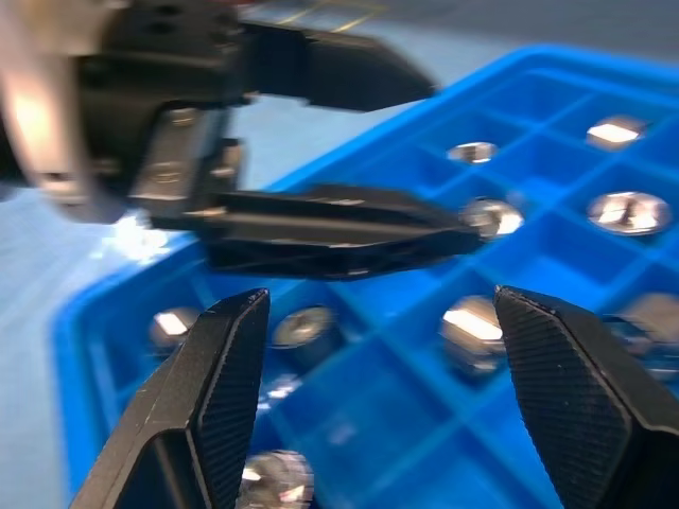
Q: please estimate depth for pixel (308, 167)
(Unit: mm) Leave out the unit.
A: 230
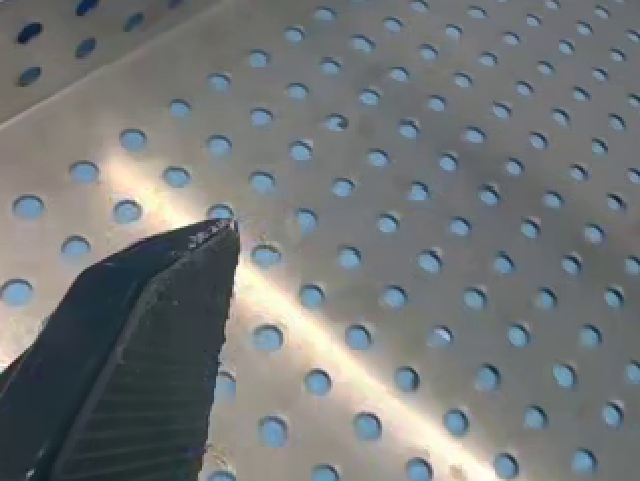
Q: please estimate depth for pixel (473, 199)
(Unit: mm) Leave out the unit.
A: 233
